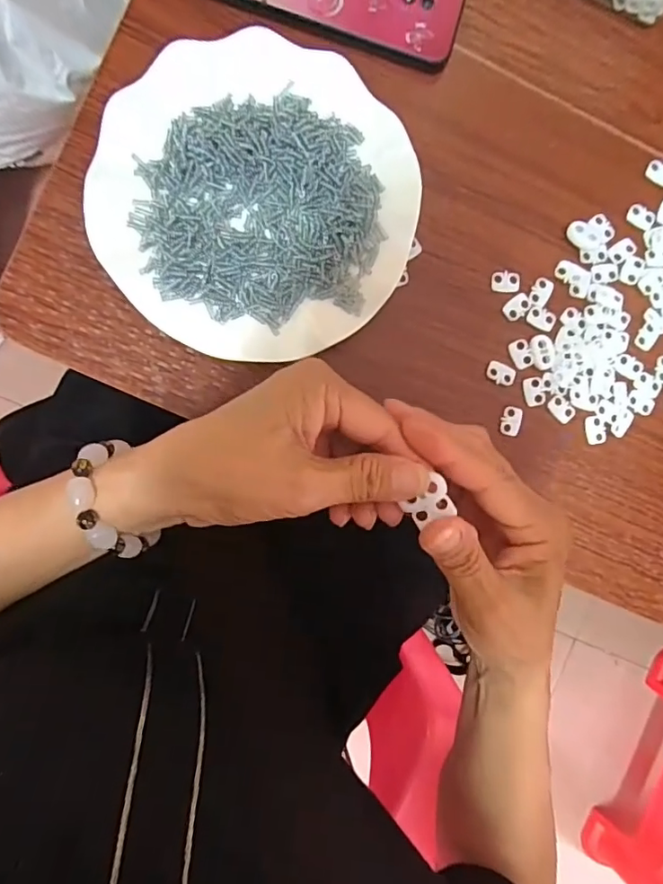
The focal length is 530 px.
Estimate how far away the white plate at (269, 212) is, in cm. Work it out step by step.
Edges: (82, 193), (421, 193)
True span ≈ 20.3 cm
Span in the image = 421 - 82 = 339 px
Distance from the camera = focal length * true span / span in the image = 530 * 20.3 / 339 = 31.7 cm
